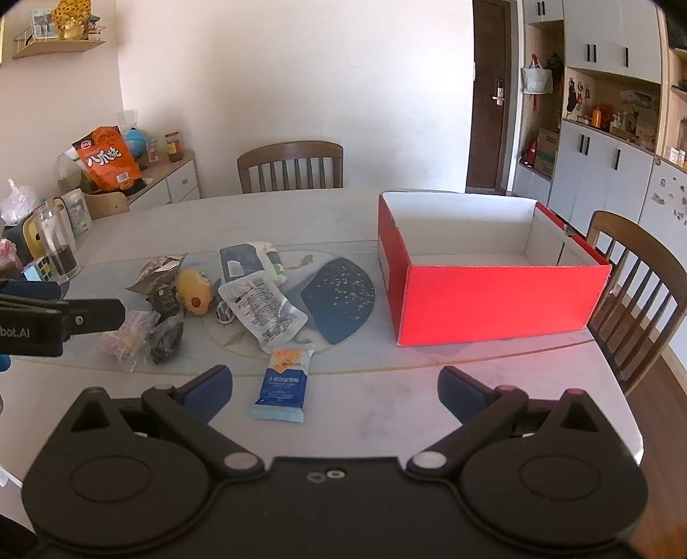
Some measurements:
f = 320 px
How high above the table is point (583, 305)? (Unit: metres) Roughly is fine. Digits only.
0.06

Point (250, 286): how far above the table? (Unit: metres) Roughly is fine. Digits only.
0.04

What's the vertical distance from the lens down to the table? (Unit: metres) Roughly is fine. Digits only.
0.26

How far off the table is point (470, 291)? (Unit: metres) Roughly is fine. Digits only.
0.09

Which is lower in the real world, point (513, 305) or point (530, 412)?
point (513, 305)

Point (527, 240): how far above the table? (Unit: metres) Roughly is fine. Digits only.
0.04

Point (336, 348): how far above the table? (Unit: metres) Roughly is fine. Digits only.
0.00

